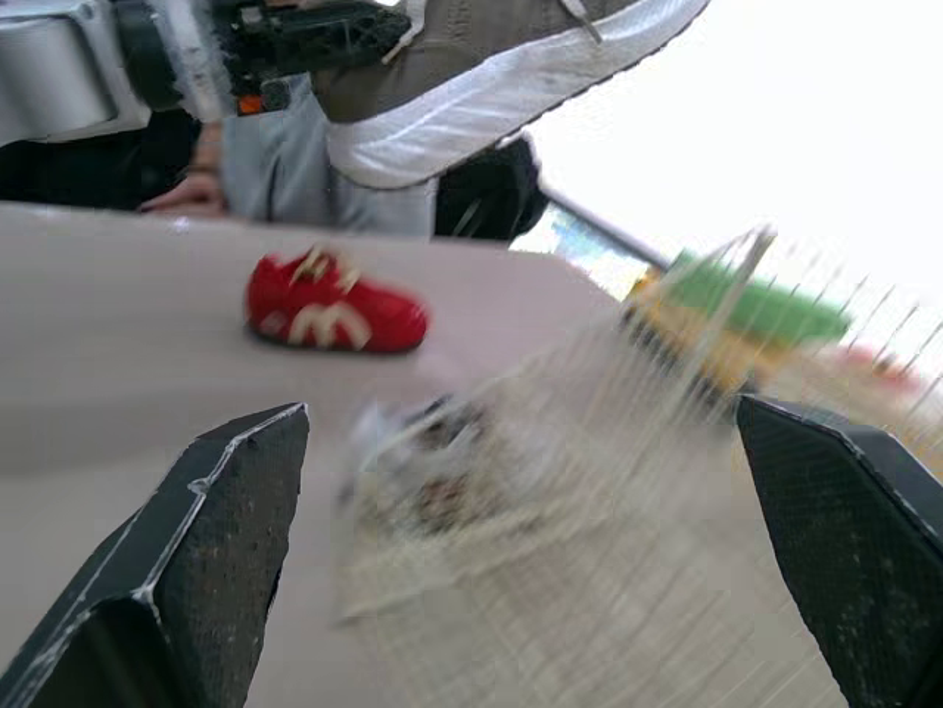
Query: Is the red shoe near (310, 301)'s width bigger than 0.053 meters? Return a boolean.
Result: true
